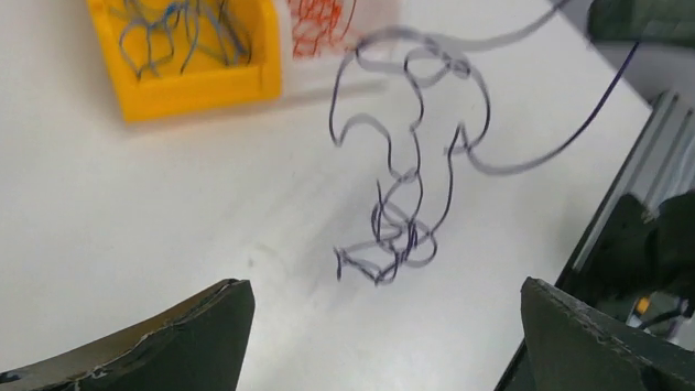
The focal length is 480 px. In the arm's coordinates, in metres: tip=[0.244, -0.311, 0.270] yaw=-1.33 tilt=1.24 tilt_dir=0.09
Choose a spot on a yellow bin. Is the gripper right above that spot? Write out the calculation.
Yellow bin: at (213, 84)
Where the gripper would land: (263, 352)
Gap right in the picture: about -0.061 m
Gap up in the picture: about 0.191 m
Picture right, in the arm's axes = (cos(yaw), sin(yaw)) = (cos(-1.33), sin(-1.33)) = (0.238, -0.971)
Picture up, in the arm's axes = (-sin(yaw), cos(yaw)) = (0.971, 0.238)
Move = gap right * picture right + gap up * picture up = -0.061 * (0.238, -0.971) + 0.191 * (0.971, 0.238) = (0.171, 0.105) m
Goal = tip + move = (0.244, -0.311) + (0.171, 0.105) = (0.415, -0.206) m
Length of the move = sqrt(0.171^2 + 0.105^2) = 0.201 m
Lined up (within 0.02 m)? 0.201 >= 0.02, so no
